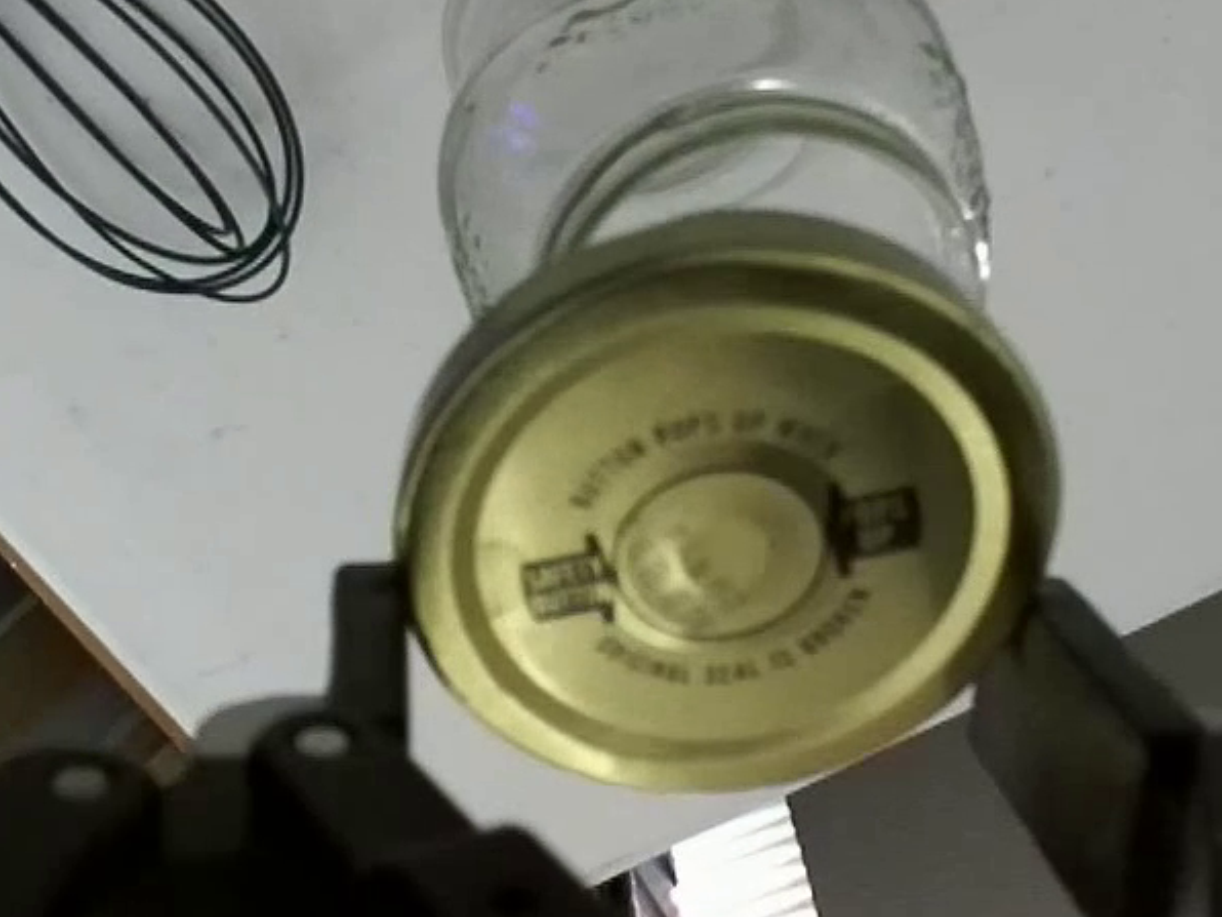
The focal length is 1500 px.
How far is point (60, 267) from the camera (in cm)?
38.0
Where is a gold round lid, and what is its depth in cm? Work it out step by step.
Location: (732, 481)
Endpoints: (400, 500), (1054, 500)
Size in pixels = 1054 - 400 = 654 px
Physical size ≈ 6.5 cm
Distance from the camera = focal length × physical size / size in pixels = 1500 × 6.5 / 654 = 14.9 cm
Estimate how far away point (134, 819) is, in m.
0.110
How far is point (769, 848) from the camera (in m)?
1.046
